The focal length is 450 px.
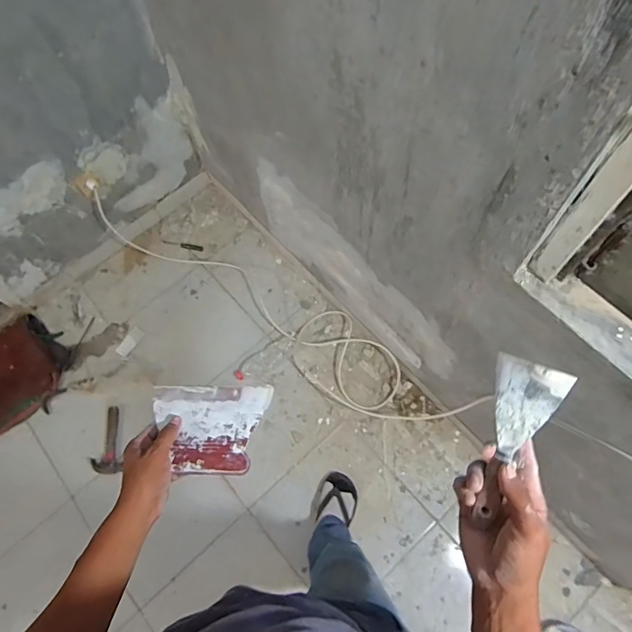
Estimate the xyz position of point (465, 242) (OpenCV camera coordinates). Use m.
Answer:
(0.252, -0.124, 0.760)

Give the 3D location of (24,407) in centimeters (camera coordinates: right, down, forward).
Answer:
(-99.9, 31.4, 154.8)

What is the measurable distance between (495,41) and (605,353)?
1.508 ft

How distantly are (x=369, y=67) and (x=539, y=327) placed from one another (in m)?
0.495

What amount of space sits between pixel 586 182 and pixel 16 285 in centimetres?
172.1

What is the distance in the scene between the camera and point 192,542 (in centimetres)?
133.3

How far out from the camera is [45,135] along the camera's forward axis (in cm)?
129.7

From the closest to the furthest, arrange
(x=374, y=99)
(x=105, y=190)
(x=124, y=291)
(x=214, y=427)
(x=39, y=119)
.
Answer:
(x=214, y=427) → (x=374, y=99) → (x=39, y=119) → (x=105, y=190) → (x=124, y=291)

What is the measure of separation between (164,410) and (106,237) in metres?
1.304

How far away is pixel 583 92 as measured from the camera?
0.442m

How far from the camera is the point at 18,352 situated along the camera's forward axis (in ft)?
5.351

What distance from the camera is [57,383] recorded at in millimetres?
1573

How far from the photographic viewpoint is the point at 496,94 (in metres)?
0.525

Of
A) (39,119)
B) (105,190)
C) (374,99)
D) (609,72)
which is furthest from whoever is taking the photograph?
(105,190)

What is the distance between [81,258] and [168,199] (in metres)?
0.402

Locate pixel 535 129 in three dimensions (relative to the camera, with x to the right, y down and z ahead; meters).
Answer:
(0.250, -0.212, 0.513)

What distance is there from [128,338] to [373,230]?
106.9cm

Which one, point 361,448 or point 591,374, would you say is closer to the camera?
point 591,374

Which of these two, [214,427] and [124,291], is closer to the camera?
[214,427]

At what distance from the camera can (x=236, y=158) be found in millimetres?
1452

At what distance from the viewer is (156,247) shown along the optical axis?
70.73 inches

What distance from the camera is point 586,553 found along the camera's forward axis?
1208mm

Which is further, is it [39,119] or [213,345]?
[213,345]
